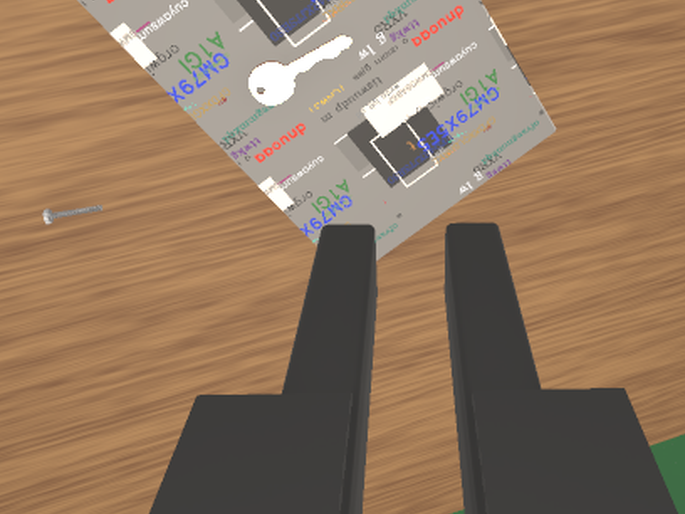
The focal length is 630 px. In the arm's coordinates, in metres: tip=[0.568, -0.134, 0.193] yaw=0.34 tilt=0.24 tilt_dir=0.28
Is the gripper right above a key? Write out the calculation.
Key: at (284, 76)
Going straight down, the gripper lands at: (319, 56)
Gap right in the image ≈ -0.017 m
Gap up in the image ≈ -0.008 m
Image right, in the arm's axes = (cos(yaw), sin(yaw)) = (cos(0.34), sin(0.34)) = (0.943, 0.333)
Image up, in the arm's axes = (-sin(yaw), cos(yaw)) = (-0.333, 0.943)
Move = gap right · image right + gap up · image up = -0.017 · (0.943, 0.333) + (-0.008) · (-0.333, 0.943) = (-0.013, -0.013) m
Goal = tip + move = (0.568, -0.134) + (-0.013, -0.013) = (0.555, -0.147) m
Distance to move = √((-0.013)² + (-0.013)²) = 0.018 m
Lined up (within 0.02 m)? 0.018 < 0.02, so yes
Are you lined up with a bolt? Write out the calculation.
Bolt: at (51, 215)
Going straight down, the gripper lands at: (319, 56)
Gap right in the image ≈ -0.134 m
Gap up in the image ≈ -0.073 m
Image right, in the arm's axes = (cos(yaw), sin(yaw)) = (cos(0.34), sin(0.34)) = (0.943, 0.333)
Image up, in the arm's axes = (-sin(yaw), cos(yaw)) = (-0.333, 0.943)
Move = gap right · image right + gap up · image up = -0.134 · (0.943, 0.333) + (-0.073) · (-0.333, 0.943) = (-0.102, -0.113) m
Goal = tip + move = (0.568, -0.134) + (-0.102, -0.113) = (0.466, -0.247) m
Distance to move = √((-0.102)² + (-0.113)²) = 0.152 m
Lined up (within 0.02 m)? 0.152 ≥ 0.02, so no
